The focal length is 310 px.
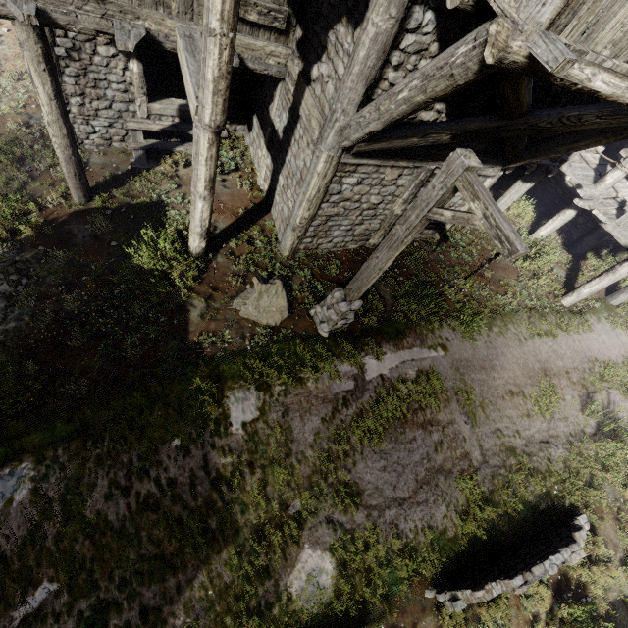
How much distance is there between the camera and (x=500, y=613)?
19.2 ft

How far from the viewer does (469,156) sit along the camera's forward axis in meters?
3.95

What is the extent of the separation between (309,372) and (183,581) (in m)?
4.07

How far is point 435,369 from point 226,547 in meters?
5.76

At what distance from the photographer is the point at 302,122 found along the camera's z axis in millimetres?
6664

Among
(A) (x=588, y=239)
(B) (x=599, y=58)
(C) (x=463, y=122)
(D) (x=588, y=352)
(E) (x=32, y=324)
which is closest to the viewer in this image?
(B) (x=599, y=58)

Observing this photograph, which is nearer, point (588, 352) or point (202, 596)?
point (202, 596)

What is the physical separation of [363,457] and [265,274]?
4.88 m

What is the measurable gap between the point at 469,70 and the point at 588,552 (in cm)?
980

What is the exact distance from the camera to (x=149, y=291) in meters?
7.31

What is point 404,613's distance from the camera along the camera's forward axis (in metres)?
5.67

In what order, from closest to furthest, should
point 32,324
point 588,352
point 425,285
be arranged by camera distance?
point 32,324, point 425,285, point 588,352

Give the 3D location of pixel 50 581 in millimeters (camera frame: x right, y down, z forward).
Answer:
(-4005, 4065, 4773)

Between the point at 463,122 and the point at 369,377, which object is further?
the point at 369,377

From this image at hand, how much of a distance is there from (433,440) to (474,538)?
196cm

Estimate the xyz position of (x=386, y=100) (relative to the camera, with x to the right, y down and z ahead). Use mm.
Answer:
(1032, -3053, 4492)

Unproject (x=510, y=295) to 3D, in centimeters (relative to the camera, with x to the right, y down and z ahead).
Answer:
(625, -58, 997)

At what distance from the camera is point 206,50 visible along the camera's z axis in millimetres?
4172

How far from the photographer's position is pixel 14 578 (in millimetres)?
4711

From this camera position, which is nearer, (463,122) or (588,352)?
(463,122)

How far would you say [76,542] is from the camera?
16.4ft

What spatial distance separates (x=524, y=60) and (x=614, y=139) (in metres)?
4.64

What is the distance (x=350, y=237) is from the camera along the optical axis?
8.73 meters
